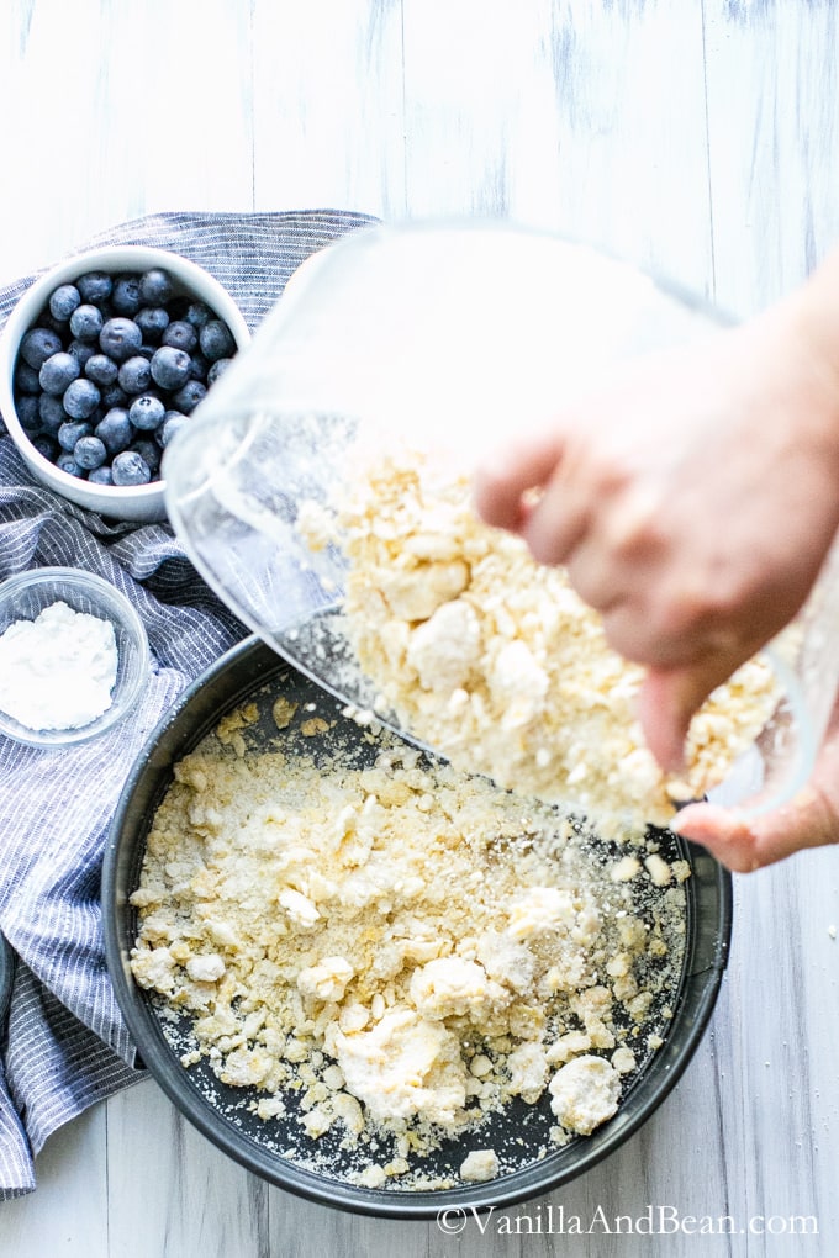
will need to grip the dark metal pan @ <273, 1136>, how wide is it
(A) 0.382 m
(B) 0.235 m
B
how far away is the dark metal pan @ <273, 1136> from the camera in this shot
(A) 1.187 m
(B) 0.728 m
B
